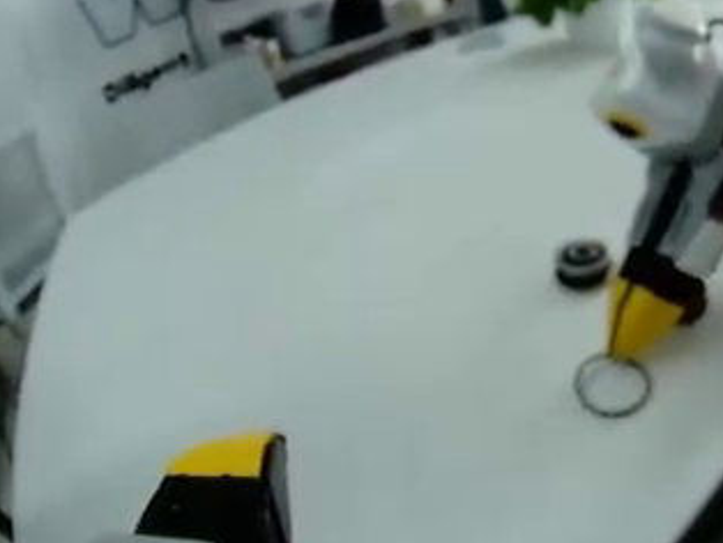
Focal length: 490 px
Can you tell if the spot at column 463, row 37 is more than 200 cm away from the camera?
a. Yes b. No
b. No
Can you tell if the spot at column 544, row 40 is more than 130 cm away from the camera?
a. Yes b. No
b. No
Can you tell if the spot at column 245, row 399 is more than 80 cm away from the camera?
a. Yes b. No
b. No
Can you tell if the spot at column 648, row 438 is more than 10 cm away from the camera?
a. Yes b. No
a. Yes
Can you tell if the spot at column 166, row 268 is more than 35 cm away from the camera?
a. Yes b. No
a. Yes
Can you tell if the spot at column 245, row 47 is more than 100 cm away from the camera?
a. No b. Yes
b. Yes
